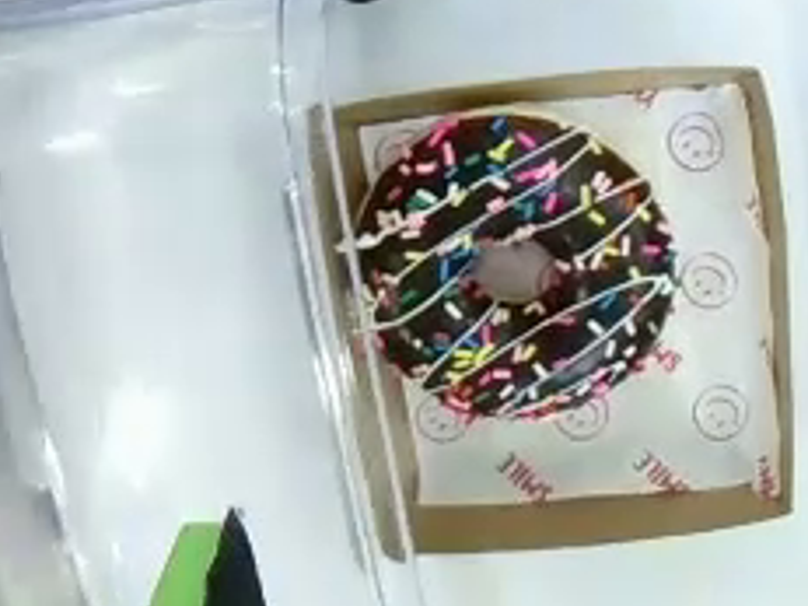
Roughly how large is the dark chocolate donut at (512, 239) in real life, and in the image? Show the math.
Physical size ≈ 9.0 cm
Opposite edges: (358, 264), (673, 264)
Size in pixels = 673 - 358 = 315 px
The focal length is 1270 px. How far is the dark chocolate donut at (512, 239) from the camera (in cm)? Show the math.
Depth = focal length × physical size / size in pixels = 1270 × 9.0 / 315 = 36.3 cm
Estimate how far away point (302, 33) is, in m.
0.369
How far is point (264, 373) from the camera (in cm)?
39.7
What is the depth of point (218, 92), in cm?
37.7
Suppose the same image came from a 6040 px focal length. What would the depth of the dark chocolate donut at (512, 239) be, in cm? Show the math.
Depth = focal length × physical size / size in pixels = 6040 × 9.0 / 315 = 172.6 cm
